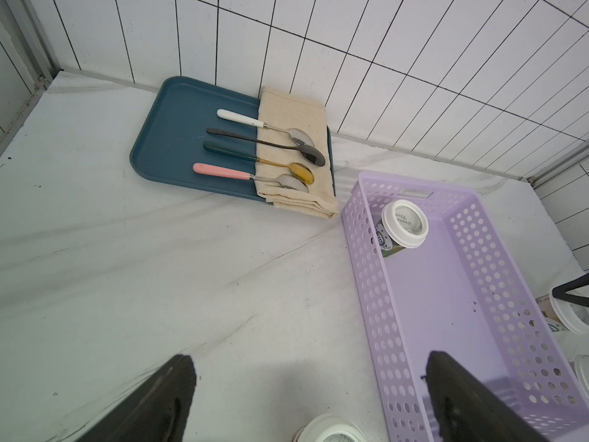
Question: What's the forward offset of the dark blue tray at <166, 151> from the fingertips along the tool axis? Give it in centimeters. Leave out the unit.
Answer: 31.6

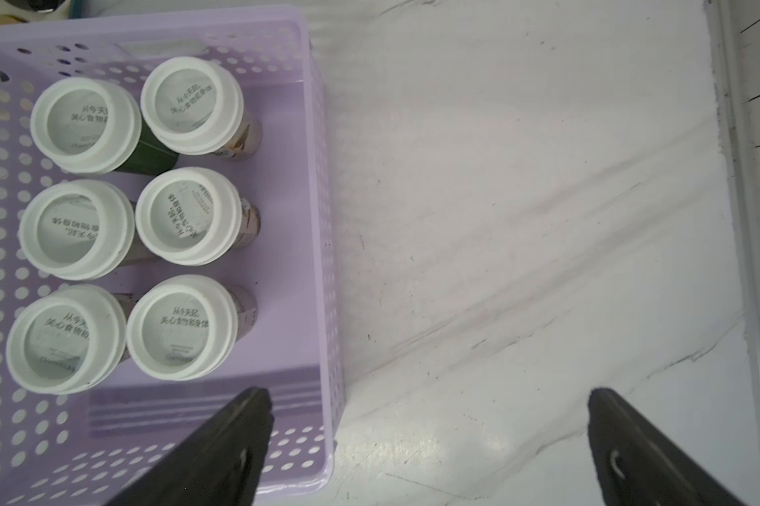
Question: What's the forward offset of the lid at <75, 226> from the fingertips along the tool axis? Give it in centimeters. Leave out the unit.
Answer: 16.1

